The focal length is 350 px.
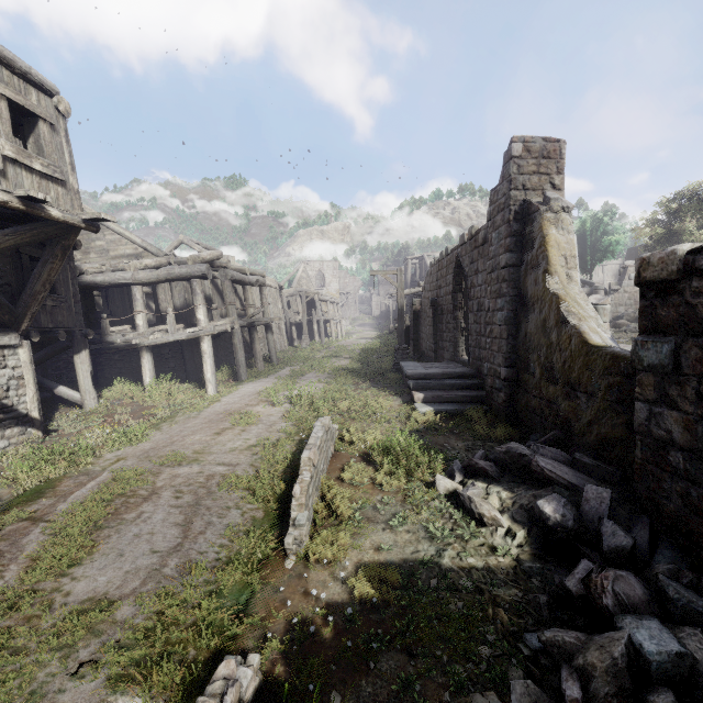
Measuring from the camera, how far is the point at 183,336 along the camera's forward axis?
13031 mm

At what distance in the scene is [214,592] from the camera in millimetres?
3998

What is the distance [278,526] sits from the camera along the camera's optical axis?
5.46 m

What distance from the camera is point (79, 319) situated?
11.4m

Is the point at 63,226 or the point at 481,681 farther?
the point at 63,226

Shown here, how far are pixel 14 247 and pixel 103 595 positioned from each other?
7612 mm

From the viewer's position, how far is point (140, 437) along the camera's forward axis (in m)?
8.48

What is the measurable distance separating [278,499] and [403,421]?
446 cm

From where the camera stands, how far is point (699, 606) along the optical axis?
332cm

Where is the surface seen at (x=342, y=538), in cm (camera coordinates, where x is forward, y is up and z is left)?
(502, -267, 13)

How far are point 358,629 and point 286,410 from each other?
696cm

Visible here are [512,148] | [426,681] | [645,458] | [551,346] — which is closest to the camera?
[426,681]

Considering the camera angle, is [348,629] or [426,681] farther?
[348,629]

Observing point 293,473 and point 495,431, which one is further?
point 495,431

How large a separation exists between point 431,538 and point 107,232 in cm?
1778

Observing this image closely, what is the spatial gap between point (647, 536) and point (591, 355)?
110 inches

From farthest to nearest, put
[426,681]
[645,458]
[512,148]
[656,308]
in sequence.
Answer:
[512,148]
[645,458]
[656,308]
[426,681]

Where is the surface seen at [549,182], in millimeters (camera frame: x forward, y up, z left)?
(8430, 4044, -4755)

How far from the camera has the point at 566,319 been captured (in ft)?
22.2

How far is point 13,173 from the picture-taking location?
7105mm

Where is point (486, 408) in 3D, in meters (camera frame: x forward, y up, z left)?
(10.00, -1.61, -3.83)

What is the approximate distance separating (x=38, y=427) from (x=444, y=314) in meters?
14.9

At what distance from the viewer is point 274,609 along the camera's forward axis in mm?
4059
